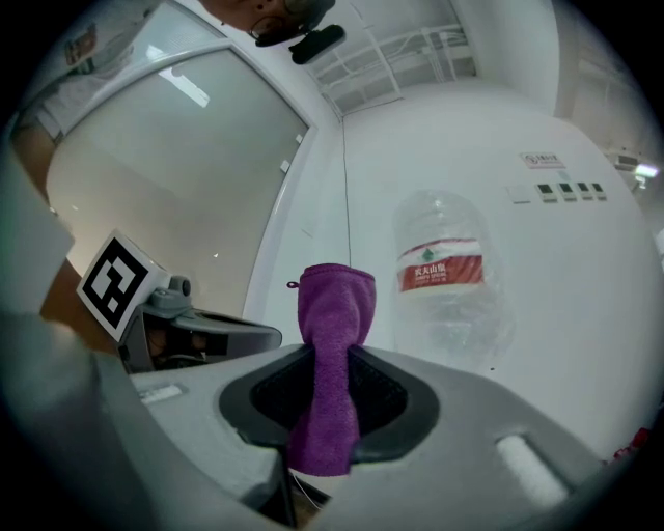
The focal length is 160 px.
Q1. Please verify whether the lens is less than 13 cm from the labelled bottle seen at (446, 279).
(a) Yes
(b) No
A1. b

Q2. Of the two, the cloth seen at (333, 353) and the point at (328, 208), which one is farther back?
(a) the cloth seen at (333, 353)
(b) the point at (328, 208)
A2. b

Q3. Depth check: which is nearer the camera, the point at (346, 140) or the point at (371, 260)?
(a) the point at (371, 260)
(b) the point at (346, 140)
A3. a

Q4. Give the depth of the point at (191, 275) relative to the camera.
(a) 20 cm
(b) 179 cm
(c) 41 cm
(d) 86 cm
A4. c

Q5. Which lies at a shorter distance from the camera: the point at (441, 288) or the point at (306, 212)?
(a) the point at (306, 212)
(b) the point at (441, 288)
A5. b

Q6. For this image, determine the depth of the point at (273, 137).
(a) 72 cm
(b) 114 cm
A6. a

Q7. how far is the point at (371, 260) from the cloth seen at (333, 353) in real life
(a) 83 cm
(b) 58 cm
A7. b

